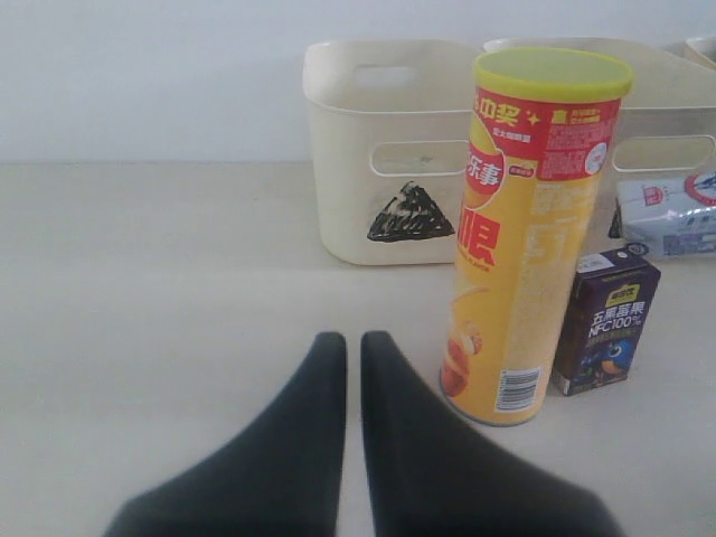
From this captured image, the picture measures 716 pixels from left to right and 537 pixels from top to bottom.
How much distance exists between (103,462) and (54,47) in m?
0.485

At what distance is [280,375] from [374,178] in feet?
0.539

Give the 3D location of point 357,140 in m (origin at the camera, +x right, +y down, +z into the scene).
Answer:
(0.001, -0.077, 0.410)

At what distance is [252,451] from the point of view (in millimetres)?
70

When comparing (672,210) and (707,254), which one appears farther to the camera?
(707,254)

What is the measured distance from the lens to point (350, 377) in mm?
110

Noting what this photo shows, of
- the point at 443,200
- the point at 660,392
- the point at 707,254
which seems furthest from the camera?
the point at 707,254

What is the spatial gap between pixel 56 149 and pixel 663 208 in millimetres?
653

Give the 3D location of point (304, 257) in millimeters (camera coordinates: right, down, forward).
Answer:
(-47, 13, 498)

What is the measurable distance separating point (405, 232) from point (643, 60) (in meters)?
0.329

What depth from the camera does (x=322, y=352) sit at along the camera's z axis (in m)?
0.106

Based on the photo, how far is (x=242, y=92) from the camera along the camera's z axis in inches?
25.17

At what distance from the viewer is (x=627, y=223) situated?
1.480 feet

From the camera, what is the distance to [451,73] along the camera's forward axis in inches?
23.78

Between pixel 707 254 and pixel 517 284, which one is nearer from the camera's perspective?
pixel 517 284

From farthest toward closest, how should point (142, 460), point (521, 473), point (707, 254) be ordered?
1. point (707, 254)
2. point (142, 460)
3. point (521, 473)

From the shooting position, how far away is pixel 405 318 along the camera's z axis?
16.74 inches

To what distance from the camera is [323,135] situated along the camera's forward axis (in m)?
0.425

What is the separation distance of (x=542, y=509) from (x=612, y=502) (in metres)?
0.291

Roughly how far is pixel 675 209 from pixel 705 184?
0.030 m

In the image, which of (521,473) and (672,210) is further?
(672,210)

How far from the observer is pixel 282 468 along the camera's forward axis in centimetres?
6.5

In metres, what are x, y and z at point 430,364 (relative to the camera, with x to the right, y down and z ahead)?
(0.051, 0.083, 0.382)
